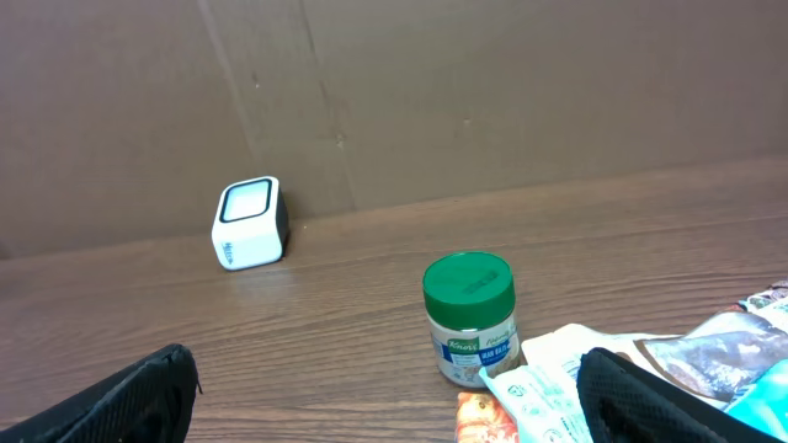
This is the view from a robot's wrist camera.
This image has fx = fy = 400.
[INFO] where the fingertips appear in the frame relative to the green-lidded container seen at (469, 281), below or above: below
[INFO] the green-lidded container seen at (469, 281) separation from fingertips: 0.19 meters
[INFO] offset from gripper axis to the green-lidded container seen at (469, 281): right: 0.05 meters and down: 0.08 meters
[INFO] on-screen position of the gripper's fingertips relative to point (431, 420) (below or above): above
